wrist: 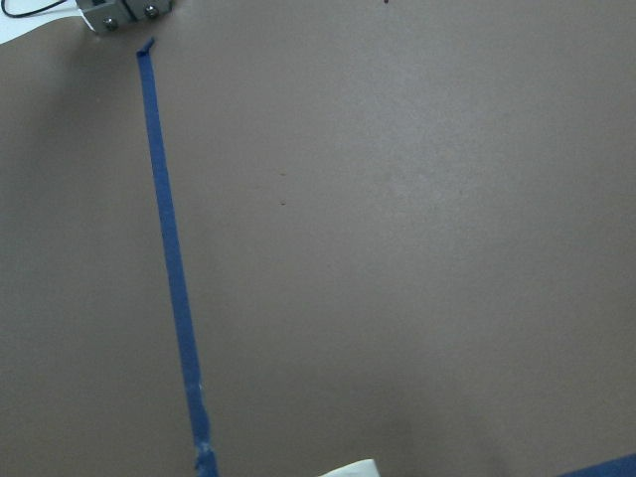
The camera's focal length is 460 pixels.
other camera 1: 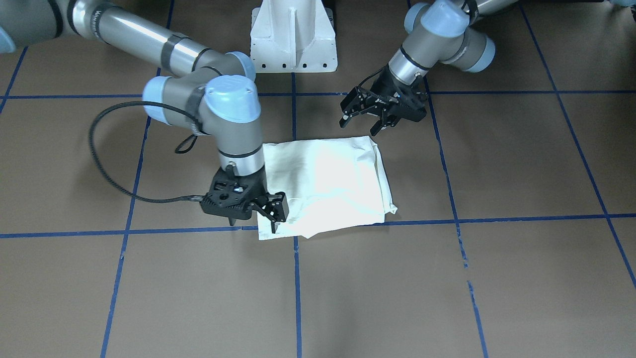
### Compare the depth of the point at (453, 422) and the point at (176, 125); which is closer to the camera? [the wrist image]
The point at (453, 422)

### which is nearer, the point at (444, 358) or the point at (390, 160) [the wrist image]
The point at (444, 358)

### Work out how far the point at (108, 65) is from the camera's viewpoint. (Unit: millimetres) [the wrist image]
353 mm

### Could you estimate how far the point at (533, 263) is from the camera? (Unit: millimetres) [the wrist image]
257 mm

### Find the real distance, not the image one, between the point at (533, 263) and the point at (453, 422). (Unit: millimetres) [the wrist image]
97 mm

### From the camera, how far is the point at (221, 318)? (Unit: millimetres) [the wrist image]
268 mm

